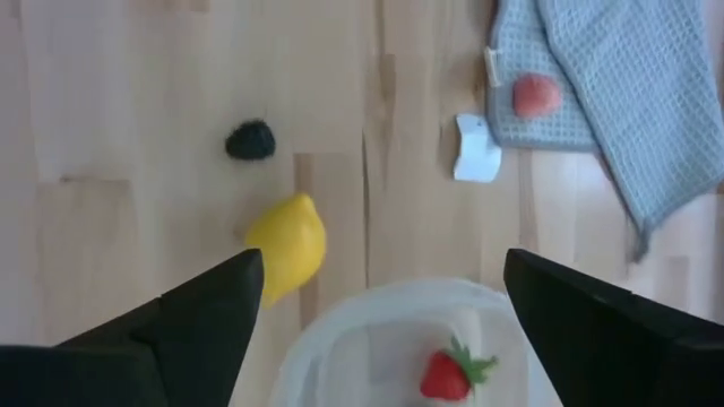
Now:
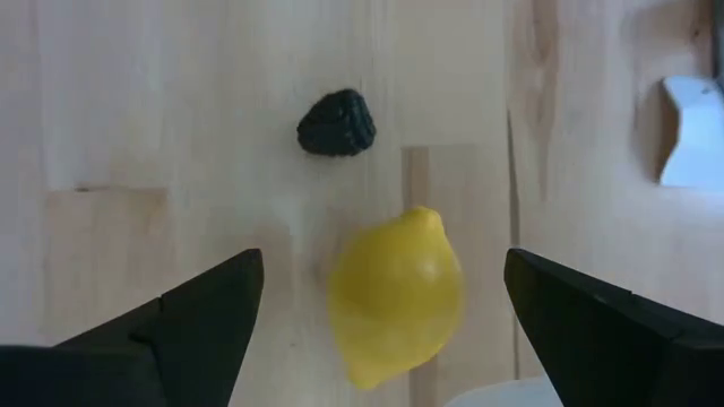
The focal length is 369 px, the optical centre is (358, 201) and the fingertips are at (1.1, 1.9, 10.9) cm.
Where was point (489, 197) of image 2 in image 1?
[350, 185]
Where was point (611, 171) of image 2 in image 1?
[425, 170]
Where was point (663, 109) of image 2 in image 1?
[455, 133]
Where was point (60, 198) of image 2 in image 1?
[49, 187]
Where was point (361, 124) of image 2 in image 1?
[266, 142]
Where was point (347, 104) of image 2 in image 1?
[257, 131]
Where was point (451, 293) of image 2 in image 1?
[318, 243]
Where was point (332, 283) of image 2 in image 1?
[247, 241]
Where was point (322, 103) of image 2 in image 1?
[241, 130]
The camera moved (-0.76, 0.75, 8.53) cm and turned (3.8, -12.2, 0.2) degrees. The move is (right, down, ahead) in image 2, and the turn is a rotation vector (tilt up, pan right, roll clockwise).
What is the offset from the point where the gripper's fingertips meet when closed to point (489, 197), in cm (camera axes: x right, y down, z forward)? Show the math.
In image 1: (350, 185)
Lens distortion: small
Corrected for the turn = (350, 185) rotated by (-3.8, 12.2, -0.2) degrees = (429, 209)
Parallax in x = 429 - 489 = -60 px
Pixels from centre = 429 - 358 = 71 px
Depth = (focal length * move right - pixels from centre * move ahead) / parallax = (369 * (-0.76) - 71 * 8.53) / (-60) = (-280.44 - 605.63) / (-60) = -886.07 / (-60) = 14.8 cm
Right of the camera = (x - centre x) * depth / focal length = (489 - 358) * 14.8 / 369 = 5.3 cm
Down from the camera = (y - centre y) * depth / focal length = (197 - 201) * 14.8 / 369 = -0.2 cm
Offset = (right, down, depth) - fingertips = (5.3, -0.2, 14.8) - (1.1, 1.9, 10.9) = (4.2, -2.1, 3.9) cm
Between the fingers? no
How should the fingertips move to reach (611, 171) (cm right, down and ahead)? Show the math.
In image 1: (425, 170)
Lens distortion: small
Corrected for the turn = (425, 170) rotated by (-3.8, 12.2, -0.2) degrees = (510, 193)
Parallax in x = 510 - 611 = -101 px
Pixels from centre = 510 - 358 = 152 px
Depth = (focal length * move right - pixels from centre * move ahead) / parallax = (369 * (-0.76) - 152 * 8.53) / (-101) = (-280.44 - 1296.56) / (-101) = -1577 / (-101) = 15.6 cm
Right of the camera = (x - centre x) * depth / focal length = (611 - 358) * 15.6 / 369 = 10.7 cm
Down from the camera = (y - centre y) * depth / focal length = (171 - 201) * 15.6 / 369 = -1.3 cm
Offset = (right, down, depth) - fingertips = (10.7, -1.3, 15.6) - (1.1, 1.9, 10.9) = (9.6, -3.2, 4.7) cm
Between the fingers? no
